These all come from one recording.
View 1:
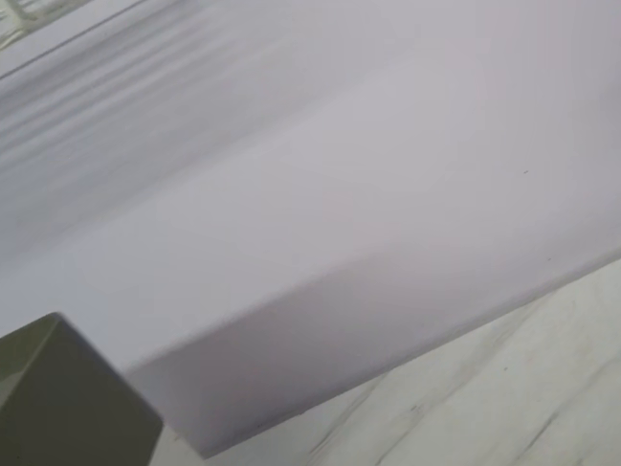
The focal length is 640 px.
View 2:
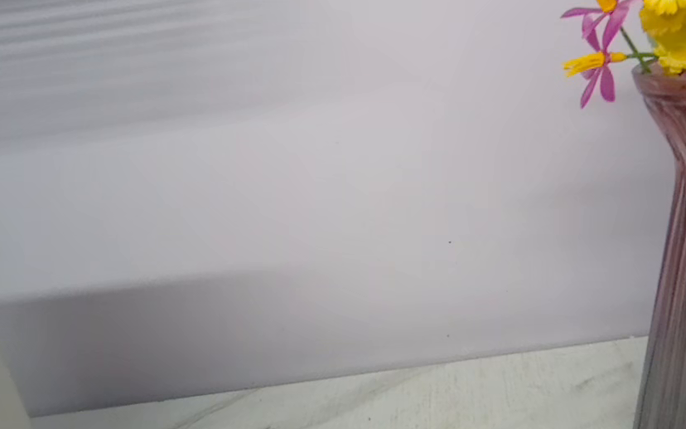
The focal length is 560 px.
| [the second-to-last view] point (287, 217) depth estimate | 50.0 centimeters. |
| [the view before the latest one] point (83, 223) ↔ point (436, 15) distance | 28.5 centimeters. |
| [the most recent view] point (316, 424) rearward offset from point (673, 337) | 16.7 centimeters. |
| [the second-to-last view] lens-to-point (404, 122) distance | 45.4 centimeters. |
